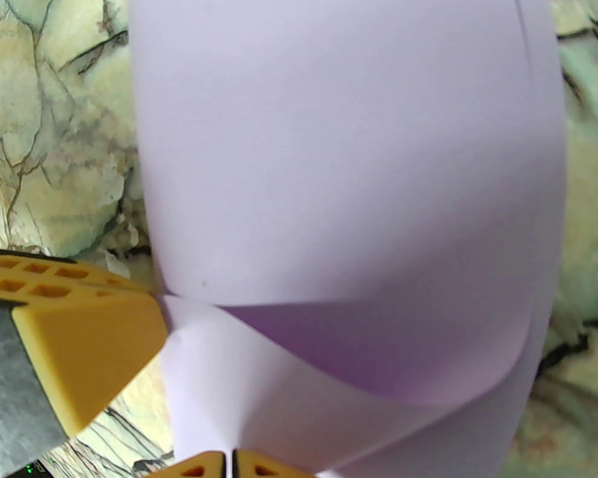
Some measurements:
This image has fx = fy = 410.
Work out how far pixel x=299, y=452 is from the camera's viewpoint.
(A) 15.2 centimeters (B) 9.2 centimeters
B

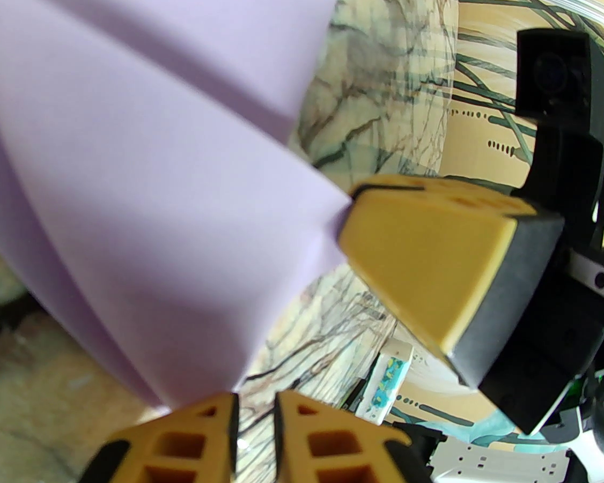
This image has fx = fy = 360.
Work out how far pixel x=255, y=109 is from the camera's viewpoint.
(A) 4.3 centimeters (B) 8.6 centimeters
B

